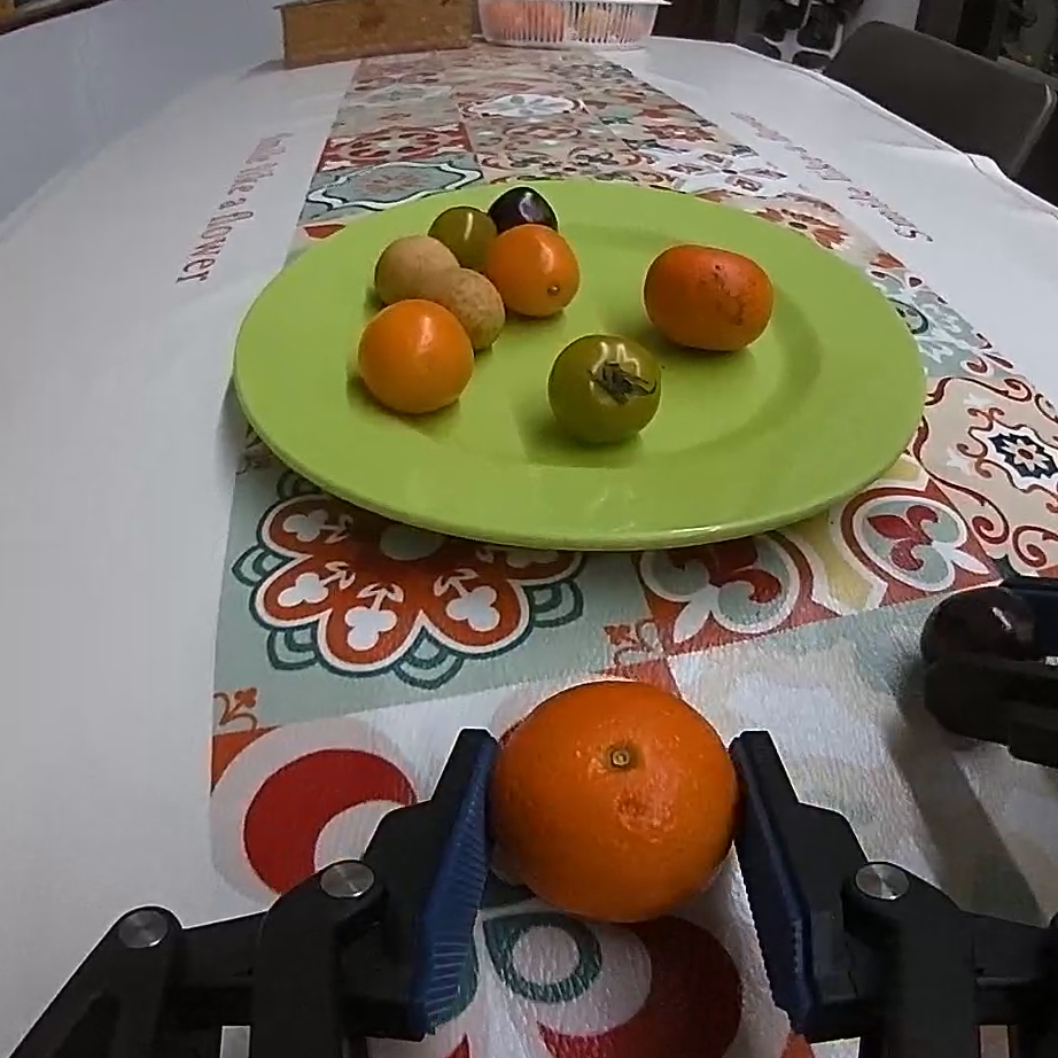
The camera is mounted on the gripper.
Q1. Would a gripper entering from the left border of the photo reach the green plate at pixel (764, 434) sooner than one entering from the right border?
A1. no

Q2. With fake shallow focus locked on the nearest part of the scene, which of the big tangerine at pixel (611, 802) or the dark fruit at pixel (521, 207) would look softer?
A2. the dark fruit

